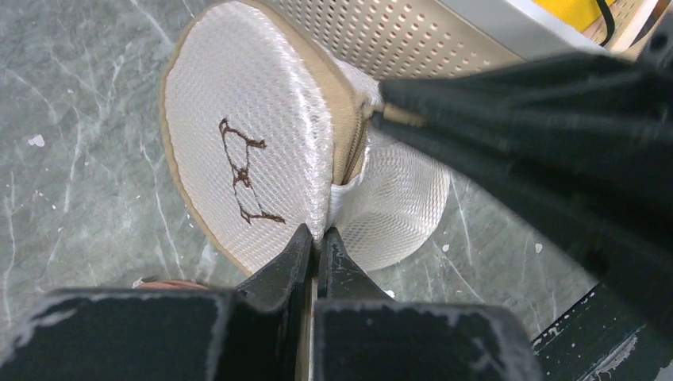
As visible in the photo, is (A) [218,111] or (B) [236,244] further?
(B) [236,244]

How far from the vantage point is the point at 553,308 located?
14.34 inches

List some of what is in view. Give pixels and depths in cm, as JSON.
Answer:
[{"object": "laundry bag", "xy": [237, 95], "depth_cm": 14.7}]

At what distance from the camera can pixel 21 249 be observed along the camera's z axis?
11.66 inches

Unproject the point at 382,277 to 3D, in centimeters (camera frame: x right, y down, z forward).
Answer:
(4.7, 8.4, 34.0)

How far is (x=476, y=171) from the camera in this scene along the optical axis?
0.103 meters

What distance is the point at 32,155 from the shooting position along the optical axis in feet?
1.000

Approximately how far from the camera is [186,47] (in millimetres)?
169

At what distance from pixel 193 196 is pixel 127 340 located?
0.615 ft

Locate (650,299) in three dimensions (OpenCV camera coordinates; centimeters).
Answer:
(7.7, 2.6, 8.3)

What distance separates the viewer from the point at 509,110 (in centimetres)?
9.3

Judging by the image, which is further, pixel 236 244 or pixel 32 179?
pixel 32 179

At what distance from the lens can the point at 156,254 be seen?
0.312m

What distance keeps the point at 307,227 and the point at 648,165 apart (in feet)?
0.325

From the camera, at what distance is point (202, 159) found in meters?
0.183

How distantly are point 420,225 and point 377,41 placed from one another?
0.148 meters

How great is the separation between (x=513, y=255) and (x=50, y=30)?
50.9 centimetres

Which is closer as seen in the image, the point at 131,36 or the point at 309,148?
the point at 309,148
